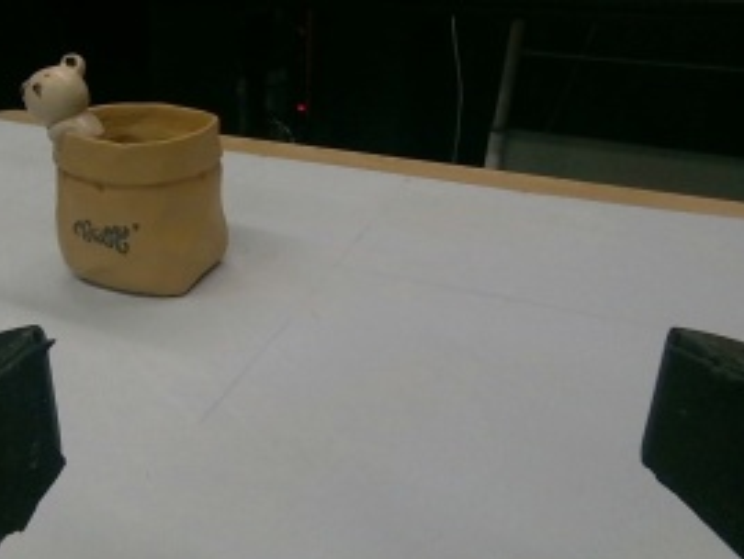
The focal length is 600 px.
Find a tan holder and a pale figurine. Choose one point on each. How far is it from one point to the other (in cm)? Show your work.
Tan holder: at (139, 174), depth ≈ 26.0 cm
Pale figurine: at (53, 89), depth ≈ 25.6 cm
Difference in the image plane ≈ 5.1 cm
Depth difference = 26.0 − 25.6 = 0.4 cm
Total distance = √(difference in the image plane² + depth difference²) = √(5.1² + 0.4²) = 5.1 cm
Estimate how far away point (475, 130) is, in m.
1.606
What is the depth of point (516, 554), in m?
0.173
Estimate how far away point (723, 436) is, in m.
0.078
